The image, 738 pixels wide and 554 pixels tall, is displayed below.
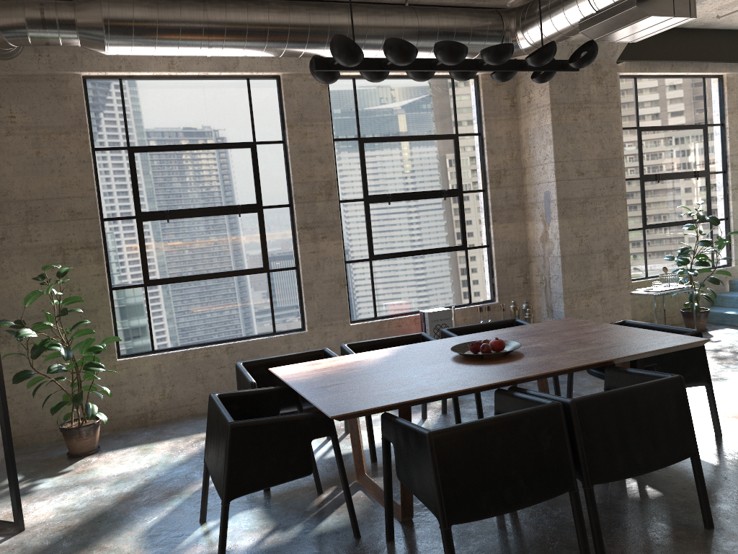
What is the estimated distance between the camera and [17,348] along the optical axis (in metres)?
5.46

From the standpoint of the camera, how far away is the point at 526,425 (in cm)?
284

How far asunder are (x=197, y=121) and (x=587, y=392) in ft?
14.1

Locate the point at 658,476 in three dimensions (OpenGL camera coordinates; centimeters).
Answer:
(170, -117, -376)

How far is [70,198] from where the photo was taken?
5.56m

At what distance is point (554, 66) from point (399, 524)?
9.70 ft

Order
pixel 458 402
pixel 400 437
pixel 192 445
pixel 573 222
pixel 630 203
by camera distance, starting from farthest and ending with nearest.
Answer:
pixel 630 203 > pixel 573 222 > pixel 192 445 > pixel 458 402 > pixel 400 437

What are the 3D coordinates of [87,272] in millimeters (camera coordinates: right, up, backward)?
(-2482, 41, -5638)

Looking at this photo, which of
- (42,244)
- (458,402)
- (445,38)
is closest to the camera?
(458,402)

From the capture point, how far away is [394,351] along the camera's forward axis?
4.32m

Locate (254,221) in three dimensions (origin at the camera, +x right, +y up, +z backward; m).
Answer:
(-1.12, 0.54, -6.23)

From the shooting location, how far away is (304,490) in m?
4.02

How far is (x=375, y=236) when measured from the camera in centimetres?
671

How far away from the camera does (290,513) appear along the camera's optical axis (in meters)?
3.72

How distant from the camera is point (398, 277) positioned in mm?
6825

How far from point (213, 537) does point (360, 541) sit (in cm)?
83

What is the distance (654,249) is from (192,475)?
20.7ft

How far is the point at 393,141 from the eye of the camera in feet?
22.1

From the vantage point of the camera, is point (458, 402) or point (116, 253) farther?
point (116, 253)

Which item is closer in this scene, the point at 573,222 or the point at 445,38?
the point at 445,38

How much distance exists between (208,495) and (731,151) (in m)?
7.90

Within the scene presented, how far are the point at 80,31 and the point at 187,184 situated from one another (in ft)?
5.12

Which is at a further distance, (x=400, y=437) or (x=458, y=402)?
(x=458, y=402)
